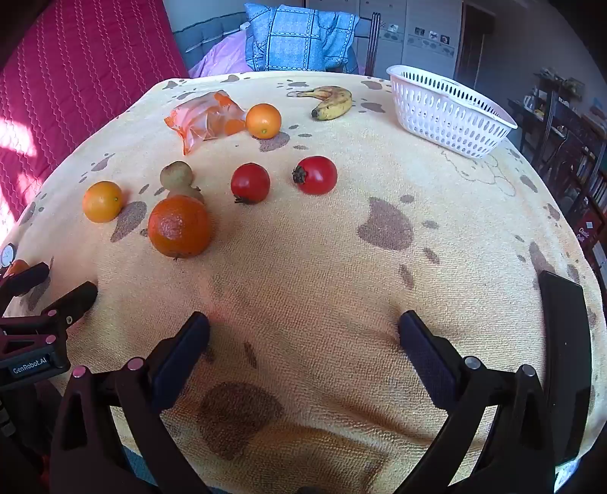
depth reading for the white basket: 167 millimetres
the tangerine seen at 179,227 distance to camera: 117 millimetres
